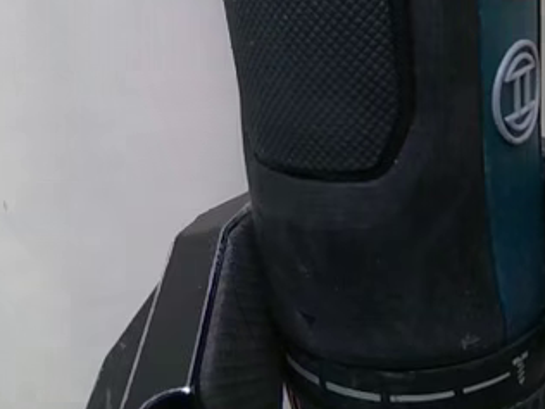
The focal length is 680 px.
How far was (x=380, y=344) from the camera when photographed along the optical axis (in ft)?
0.253

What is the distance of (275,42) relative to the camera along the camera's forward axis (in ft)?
0.227

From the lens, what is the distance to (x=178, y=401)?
0.065 m

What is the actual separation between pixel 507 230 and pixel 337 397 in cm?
2.9

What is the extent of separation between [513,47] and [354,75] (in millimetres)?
17

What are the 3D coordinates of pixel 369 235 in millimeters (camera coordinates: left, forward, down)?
(-10, 72, 3)

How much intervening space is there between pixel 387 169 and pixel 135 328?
1.20 inches

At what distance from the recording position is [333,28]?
0.065 m

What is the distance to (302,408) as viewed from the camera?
3.57 inches

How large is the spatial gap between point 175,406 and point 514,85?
46 mm

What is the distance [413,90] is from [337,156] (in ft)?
0.035

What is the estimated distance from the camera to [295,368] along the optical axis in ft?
0.285

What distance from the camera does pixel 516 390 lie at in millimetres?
80

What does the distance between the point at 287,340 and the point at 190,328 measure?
0.019 m

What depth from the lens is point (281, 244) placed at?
79 millimetres

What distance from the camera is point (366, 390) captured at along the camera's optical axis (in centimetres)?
8.0

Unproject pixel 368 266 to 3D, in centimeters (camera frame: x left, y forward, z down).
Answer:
(-1.1, 7.4, 0.7)

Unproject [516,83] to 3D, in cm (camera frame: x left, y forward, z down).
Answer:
(-2.6, 6.8, -1.3)
